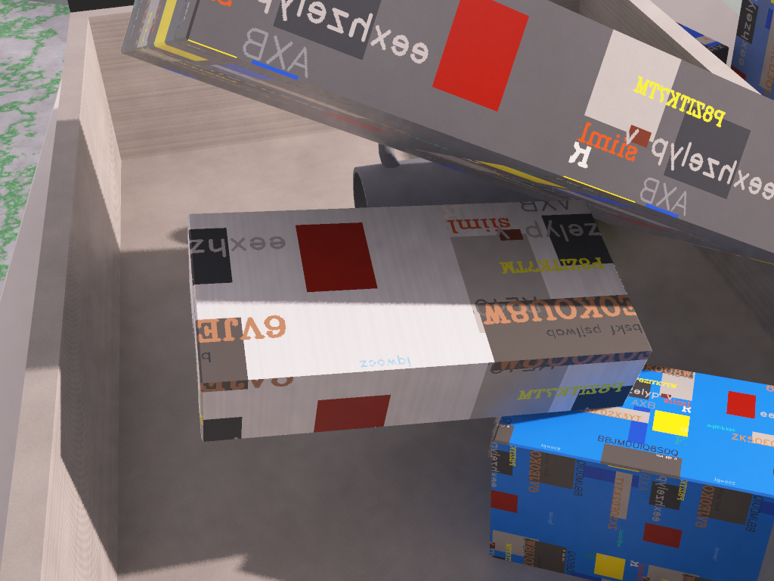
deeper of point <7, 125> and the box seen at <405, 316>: Point <7, 125>
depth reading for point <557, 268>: 42.8 centimetres
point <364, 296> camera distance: 40.3 centimetres
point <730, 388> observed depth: 43.8 centimetres
